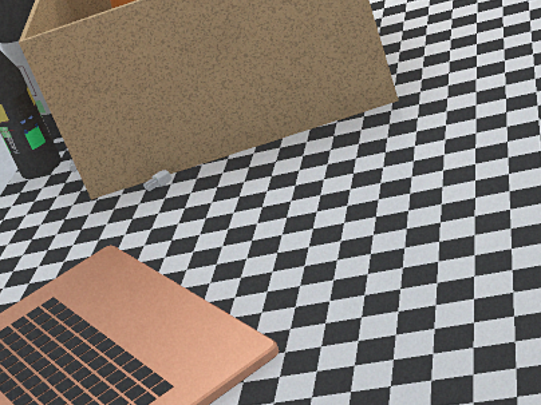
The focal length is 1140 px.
greater camera distance (the bottle at (x=10, y=102), the laptop at (x=90, y=364)): bottle
the laptop at (x=90, y=364) → the bottle at (x=10, y=102) length (metres): 0.53
nearer item, point (x=133, y=155) vs point (x=259, y=237): point (x=259, y=237)
greater camera distance (point (x=327, y=158), point (x=173, y=318)): point (x=327, y=158)
viewer distance to point (x=164, y=284) (metres): 1.17
farther from lens, point (x=229, y=99) or point (x=35, y=329): point (x=229, y=99)
